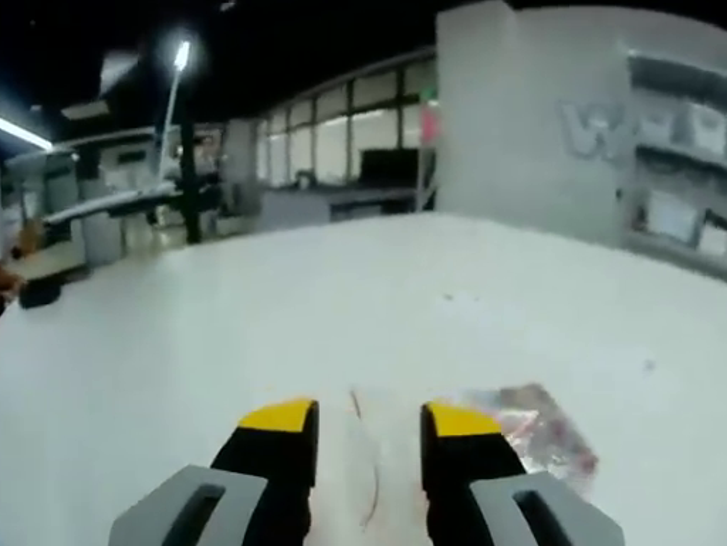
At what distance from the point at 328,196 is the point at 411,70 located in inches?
95.23

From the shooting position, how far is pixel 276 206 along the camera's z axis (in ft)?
8.502

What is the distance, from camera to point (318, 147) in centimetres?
468.2

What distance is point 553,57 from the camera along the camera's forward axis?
65.59 inches

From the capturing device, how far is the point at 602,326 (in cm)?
25.3

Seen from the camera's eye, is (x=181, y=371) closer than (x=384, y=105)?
Yes

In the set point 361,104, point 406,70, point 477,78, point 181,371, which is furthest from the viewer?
point 361,104

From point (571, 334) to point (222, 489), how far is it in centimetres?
31.2

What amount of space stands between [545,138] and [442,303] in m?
2.480

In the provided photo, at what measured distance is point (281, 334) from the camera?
0.260 m

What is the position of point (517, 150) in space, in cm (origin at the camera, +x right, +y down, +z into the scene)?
(135.7, -106.5, 223.0)

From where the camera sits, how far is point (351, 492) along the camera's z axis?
0.388 feet

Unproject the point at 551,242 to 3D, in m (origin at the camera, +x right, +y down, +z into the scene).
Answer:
(0.473, -0.073, 0.648)

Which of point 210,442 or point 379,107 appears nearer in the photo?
point 210,442

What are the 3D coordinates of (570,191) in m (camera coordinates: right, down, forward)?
(1.685, -0.648, 1.961)

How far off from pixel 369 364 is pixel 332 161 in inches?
185.57

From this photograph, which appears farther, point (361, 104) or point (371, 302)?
point (361, 104)

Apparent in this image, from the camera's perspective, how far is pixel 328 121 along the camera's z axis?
439.9 cm

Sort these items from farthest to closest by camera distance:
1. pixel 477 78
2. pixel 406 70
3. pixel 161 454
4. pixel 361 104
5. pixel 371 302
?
1. pixel 361 104
2. pixel 406 70
3. pixel 477 78
4. pixel 371 302
5. pixel 161 454

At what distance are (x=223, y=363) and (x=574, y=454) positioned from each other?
25.2 centimetres

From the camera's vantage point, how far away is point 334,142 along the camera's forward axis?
14.495 ft

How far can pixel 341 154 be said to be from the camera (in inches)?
172.30

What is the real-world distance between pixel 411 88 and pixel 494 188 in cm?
182.4
